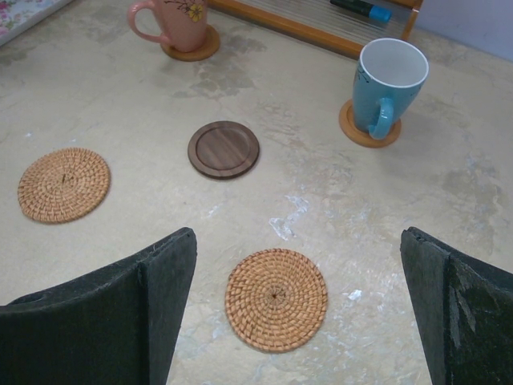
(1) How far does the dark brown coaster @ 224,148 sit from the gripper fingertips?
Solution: ~0.321 m
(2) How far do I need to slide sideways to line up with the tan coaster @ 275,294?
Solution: 0.027 m to the left
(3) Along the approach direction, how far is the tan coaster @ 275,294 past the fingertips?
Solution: ~0.067 m
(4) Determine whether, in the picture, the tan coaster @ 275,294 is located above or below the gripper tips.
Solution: below
